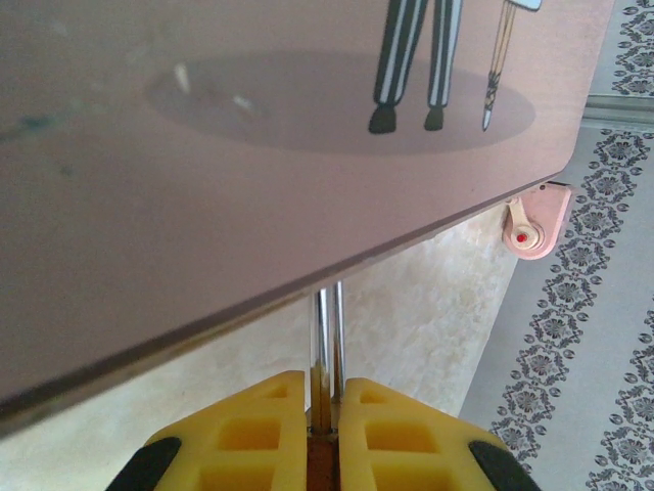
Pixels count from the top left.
Query: Is distance camera to the spot at pixel <624, 363> smaller than 74 cm? Format: JSON
Result: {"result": true}
Query: Find the distance between the spot at pixel <584, 166> and the camera. Answer in cm. Format: JSON
Result: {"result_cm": 65}
Query: What is the depth value of the spot at pixel <601, 473> (cm)? Format: JSON
Result: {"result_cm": 54}
Query: Estimate how far from the lens the spot at pixel <569, 209> is. Answer in cm. Format: JSON
Result: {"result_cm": 45}
Query: Using depth, how far is the spot at pixel <514, 214> from the spot at pixel <569, 209> (cm)? Format: JSON
Result: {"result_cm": 7}
Query: Quick check: how far is the spot at pixel <584, 166> from the spot at pixel <601, 473> (cm)? Format: JSON
Result: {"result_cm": 46}
Query: Estimate the camera's range to the spot at pixel <463, 336>. Answer in cm. Format: JSON
Result: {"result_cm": 47}
Query: What's the distance from my viewpoint to the spot at pixel <514, 214> (cm)? Format: JSON
Result: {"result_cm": 44}
